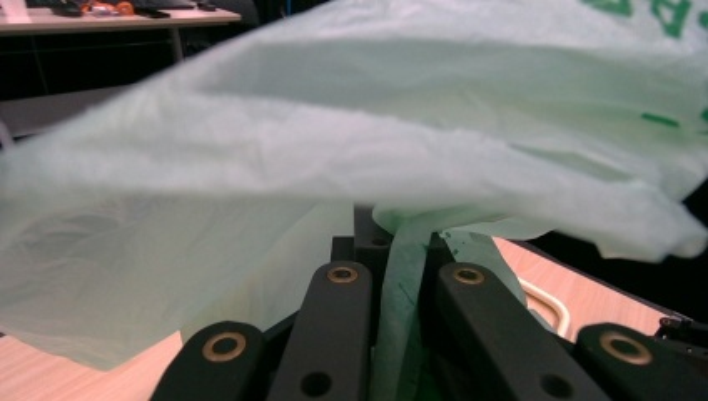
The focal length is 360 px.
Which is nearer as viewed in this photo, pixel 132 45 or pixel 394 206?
pixel 394 206

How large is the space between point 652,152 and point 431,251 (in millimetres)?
59

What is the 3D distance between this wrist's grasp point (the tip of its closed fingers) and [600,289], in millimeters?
493

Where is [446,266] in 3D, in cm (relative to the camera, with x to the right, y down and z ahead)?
(1.9, 1.4, 7.6)

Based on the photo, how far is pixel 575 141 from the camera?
0.286ft

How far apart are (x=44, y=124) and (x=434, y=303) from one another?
2024mm

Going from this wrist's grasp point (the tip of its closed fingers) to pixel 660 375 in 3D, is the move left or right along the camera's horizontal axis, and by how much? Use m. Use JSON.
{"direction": "right", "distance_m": 0.034}

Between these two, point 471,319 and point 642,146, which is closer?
point 471,319

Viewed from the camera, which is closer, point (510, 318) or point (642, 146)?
point (510, 318)

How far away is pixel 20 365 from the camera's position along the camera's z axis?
1.086 ft

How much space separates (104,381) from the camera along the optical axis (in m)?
0.32

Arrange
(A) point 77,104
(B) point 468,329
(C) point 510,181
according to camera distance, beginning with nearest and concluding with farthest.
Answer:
1. (B) point 468,329
2. (C) point 510,181
3. (A) point 77,104

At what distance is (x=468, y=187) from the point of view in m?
0.09

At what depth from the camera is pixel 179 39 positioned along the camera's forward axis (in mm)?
1727

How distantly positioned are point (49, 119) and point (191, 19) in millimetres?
750

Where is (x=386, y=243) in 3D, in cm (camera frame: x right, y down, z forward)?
(0.8, 1.0, 8.8)

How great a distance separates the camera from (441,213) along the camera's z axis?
3.61 inches

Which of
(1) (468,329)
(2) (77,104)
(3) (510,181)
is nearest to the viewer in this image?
(1) (468,329)

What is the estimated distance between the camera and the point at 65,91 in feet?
5.11

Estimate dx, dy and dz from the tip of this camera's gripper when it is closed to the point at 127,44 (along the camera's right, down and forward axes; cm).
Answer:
(-105.2, -72.8, 154.1)

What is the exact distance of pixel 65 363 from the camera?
1.100 ft

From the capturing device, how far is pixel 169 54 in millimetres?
1799

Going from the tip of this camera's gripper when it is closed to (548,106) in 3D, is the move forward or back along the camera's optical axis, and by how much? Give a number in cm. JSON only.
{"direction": "back", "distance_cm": 2.7}

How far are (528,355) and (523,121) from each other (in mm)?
57

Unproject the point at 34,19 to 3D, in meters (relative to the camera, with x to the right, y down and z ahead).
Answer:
(-1.170, -0.664, 1.320)

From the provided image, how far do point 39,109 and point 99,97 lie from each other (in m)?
0.23

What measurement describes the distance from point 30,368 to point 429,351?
41.6cm
